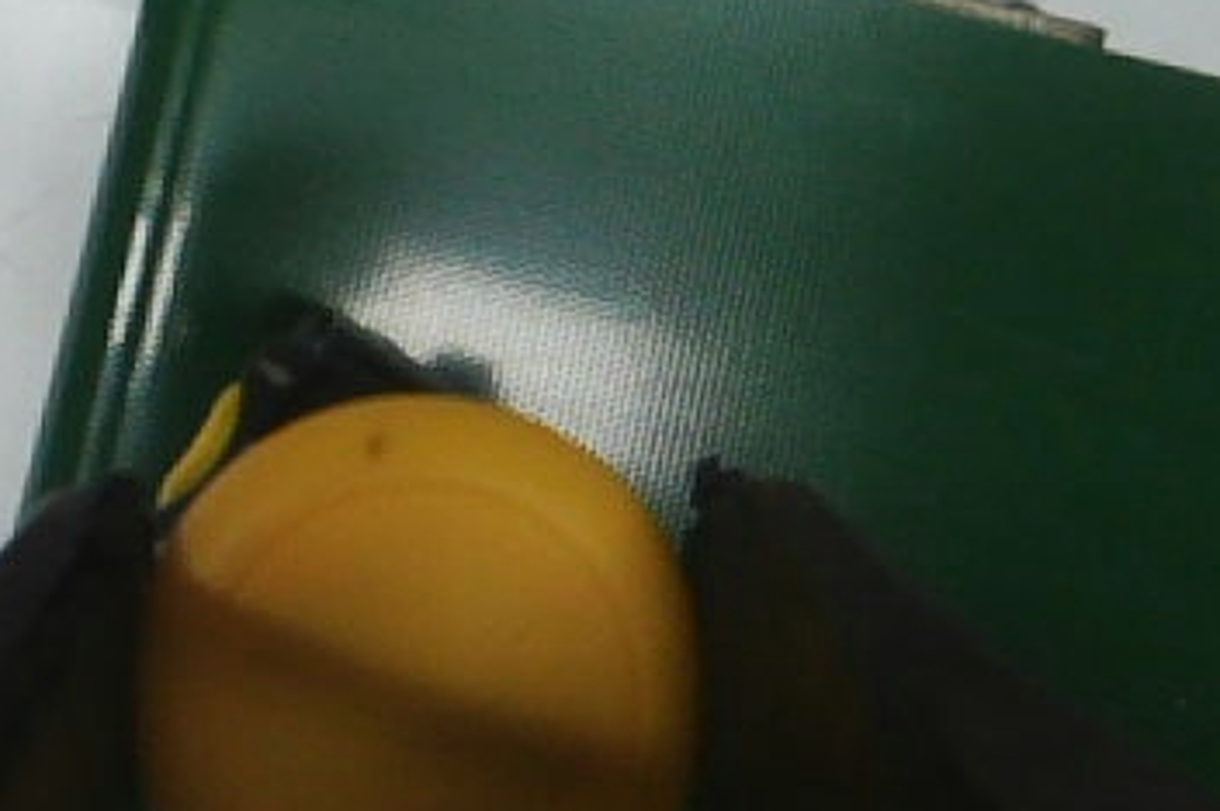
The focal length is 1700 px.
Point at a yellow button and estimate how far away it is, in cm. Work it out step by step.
Location: (421, 660)
Opposite edges: (143, 691), (691, 691)
Size in pixels = 691 - 143 = 548 px
Physical size: about 3.8 cm
Depth = focal length * physical size / size in pixels = 1700 * 3.8 / 548 = 11.8 cm
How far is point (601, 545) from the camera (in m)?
0.119
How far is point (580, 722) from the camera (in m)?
0.117
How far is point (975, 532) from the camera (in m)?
0.200
